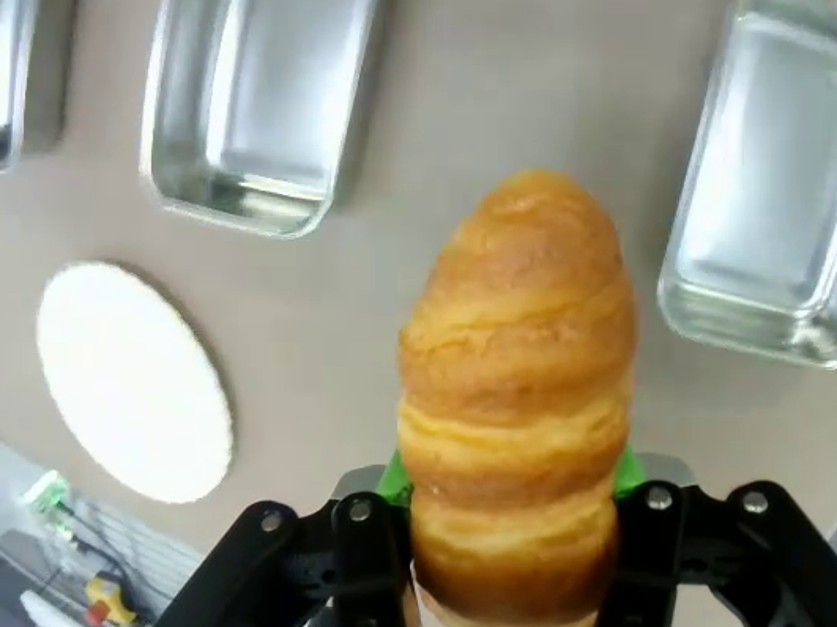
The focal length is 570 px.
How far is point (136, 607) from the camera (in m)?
0.768
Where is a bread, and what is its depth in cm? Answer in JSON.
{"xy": [517, 339], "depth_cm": 9.1}
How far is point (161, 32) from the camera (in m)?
0.252
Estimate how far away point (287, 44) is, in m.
0.299
